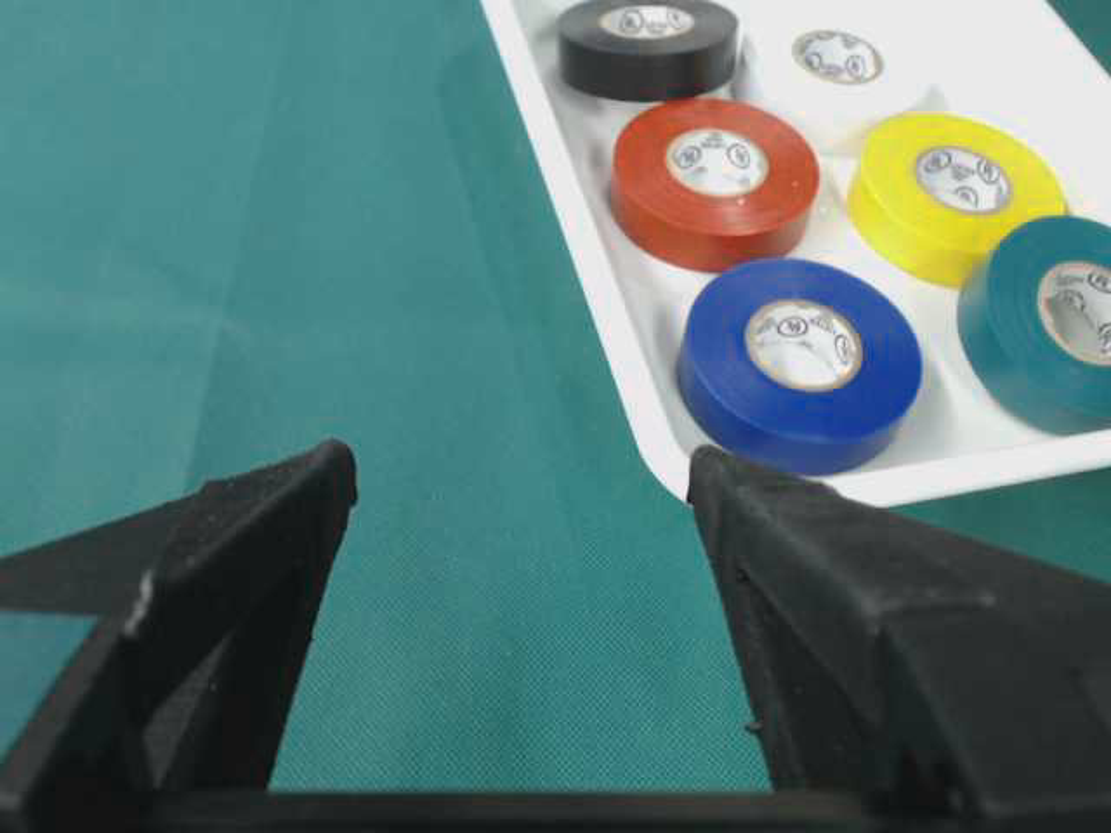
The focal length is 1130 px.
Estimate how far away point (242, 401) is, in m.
0.353
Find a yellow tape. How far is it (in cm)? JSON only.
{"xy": [943, 186], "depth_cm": 40.7}
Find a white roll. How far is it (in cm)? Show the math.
Position in the image: (835, 68)
Endpoints: (736, 77), (927, 77)
Size in pixels = 927 - 736 = 191 px
Actual size ≈ 7.5 cm
Distance from the camera = focal length · actual size / size in pixels = 1130 · 7.5 / 191 = 44.4 cm
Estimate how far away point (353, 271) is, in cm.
39.0
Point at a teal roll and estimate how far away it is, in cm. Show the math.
Position in the image: (1035, 311)
Endpoints: (1034, 221), (1034, 426)
Size in pixels = 426 - 221 = 205 px
Actual size ≈ 6.8 cm
Distance from the camera = focal length · actual size / size in pixels = 1130 · 6.8 / 205 = 37.5 cm
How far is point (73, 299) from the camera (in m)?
0.376
